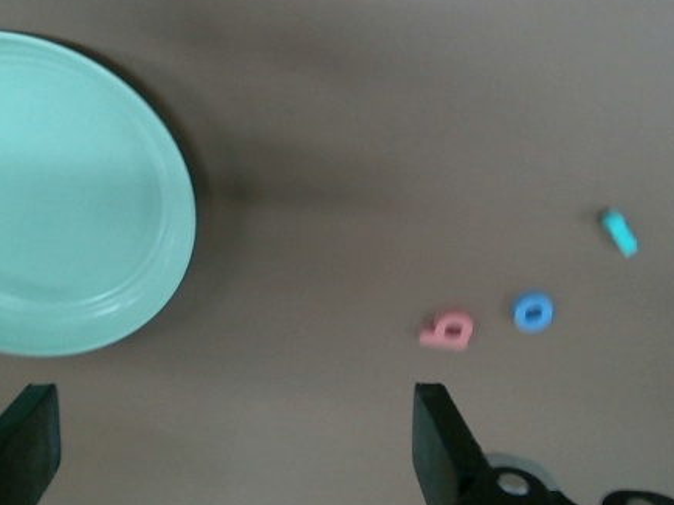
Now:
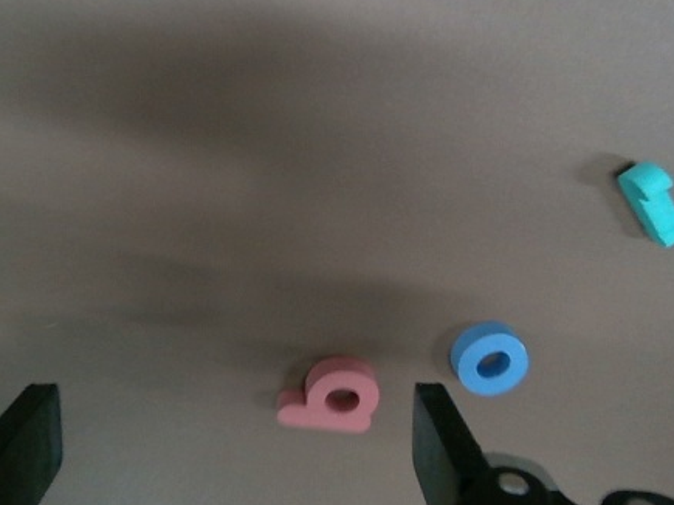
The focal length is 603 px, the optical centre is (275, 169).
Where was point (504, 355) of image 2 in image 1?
[540, 308]
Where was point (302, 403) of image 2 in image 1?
[432, 333]
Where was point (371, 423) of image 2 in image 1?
[468, 345]
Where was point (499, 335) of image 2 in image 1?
[537, 296]
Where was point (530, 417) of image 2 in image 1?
[555, 343]
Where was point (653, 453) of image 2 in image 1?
[626, 365]
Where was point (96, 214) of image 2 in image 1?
[337, 239]
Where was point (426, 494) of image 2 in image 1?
on the gripper
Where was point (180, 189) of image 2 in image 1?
[378, 228]
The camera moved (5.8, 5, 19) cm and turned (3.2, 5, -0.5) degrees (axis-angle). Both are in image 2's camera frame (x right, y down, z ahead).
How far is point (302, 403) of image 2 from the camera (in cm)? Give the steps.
Match in image 1: (432, 333)
Lens distortion: small
Without the rotation = (432, 333) rotated by (-3.2, -5, 0.5) degrees = (377, 367)
Disparity in x = 377 - 302 = 75 px
Pixels from centre = 377 - 275 = 102 px
Depth = (focal length * move right - pixels from centre * move ahead) / disparity = (603 * 5.8 - 102 * 19) / 75 = (3497.4 - 1938) / 75 = 1559.4 / 75 = 20.8 cm
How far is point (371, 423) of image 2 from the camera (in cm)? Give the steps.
Match in image 1: (468, 345)
Lens distortion: small
Without the rotation = (468, 345) rotated by (-3.2, -5, 0.5) degrees = (413, 379)
Disparity in y = 379 - 423 = -44 px
Pixels from centre = 379 - 169 = 210 px
Depth = (focal length * move down - pixels from centre * move ahead) / disparity = (603 * 5 - 210 * 19) / (-44) = (3015 - 3990) / (-44) = -975 / (-44) = 22.2 cm
